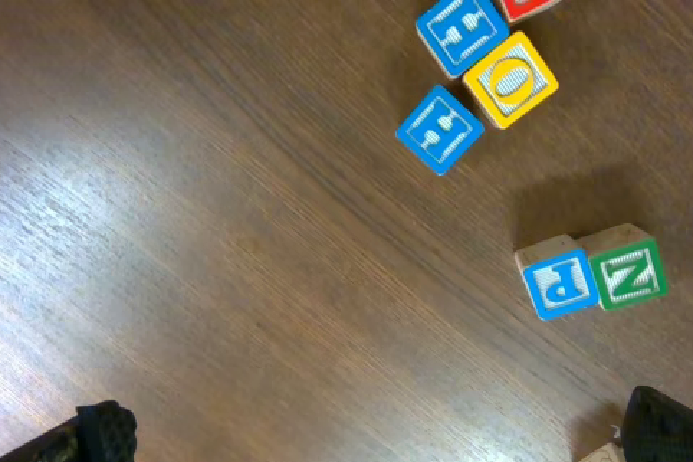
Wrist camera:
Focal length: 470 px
fingertip line-up move for the blue-faced wooden letter cube @ (x=439, y=131) - Right: 3.5cm, up: 3.0cm.
the green-faced wooden cube @ (x=620, y=249) left/right of gripper - Right.
lateral gap from the gripper to the yellow cube @ (x=509, y=79) - Right: 6.4cm.
Up or down in image to aim the fingers at the yellow cube @ (x=509, y=79) - Up.
